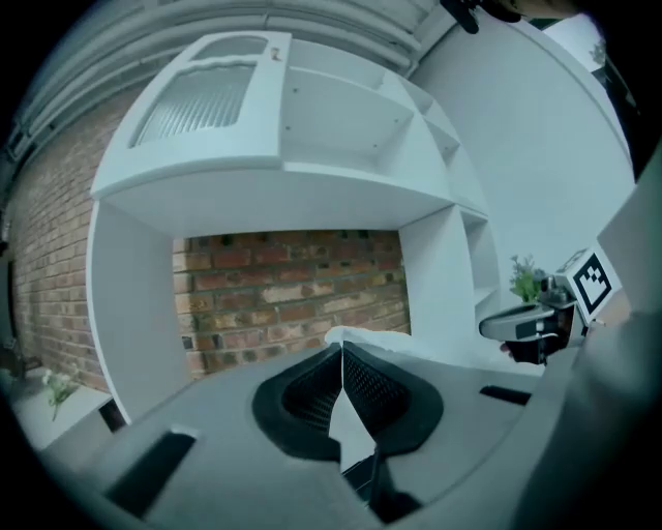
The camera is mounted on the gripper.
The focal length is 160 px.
the spot at pixel (218, 205) observed depth: 21.4 centimetres
real distance the spot at pixel (367, 247) to the spot at pixel (218, 205): 46.3 centimetres
the spot at pixel (367, 247) distance from lens: 55.6 centimetres
measured depth of the spot at pixel (269, 259): 43.7 centimetres
the spot at pixel (238, 246) depth estimate: 40.9 centimetres
3D distance between the spot at pixel (319, 251) and the spot at pixel (203, 269): 35.2 centimetres
